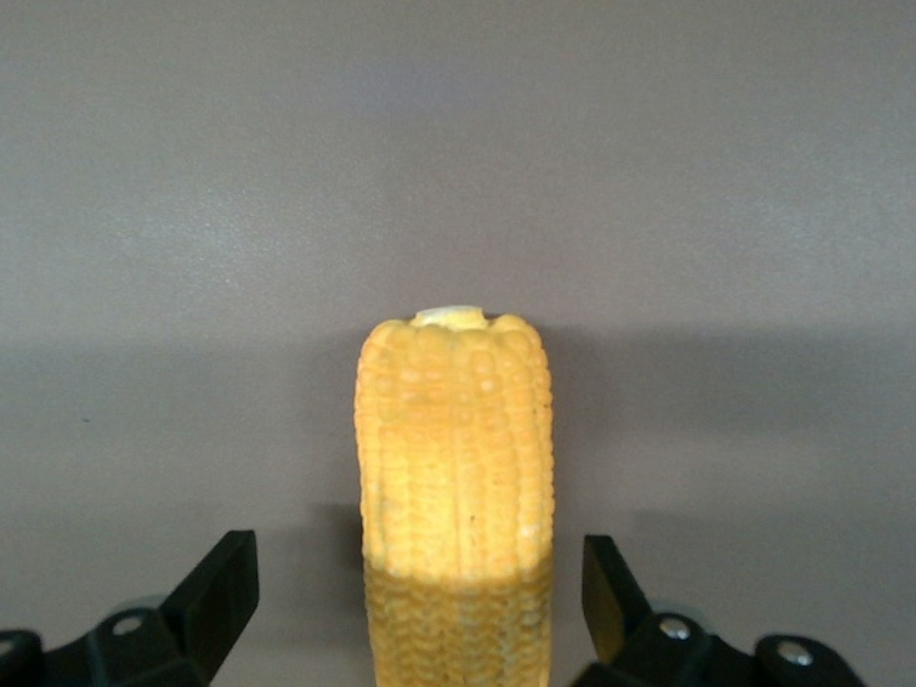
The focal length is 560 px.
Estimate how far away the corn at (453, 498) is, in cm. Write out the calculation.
Real span ≈ 4.7 cm
Endpoints: (362, 501), (553, 495)
Apparent span = sqrt((553 - 362)^2 + (501 - 495)^2) = 191 px
Distance from the camera = focal length * real span / apparent span = 560 * 4.7 / 191 = 13.8 cm
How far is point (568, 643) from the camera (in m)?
0.174
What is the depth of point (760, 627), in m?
0.170
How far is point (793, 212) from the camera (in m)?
0.159
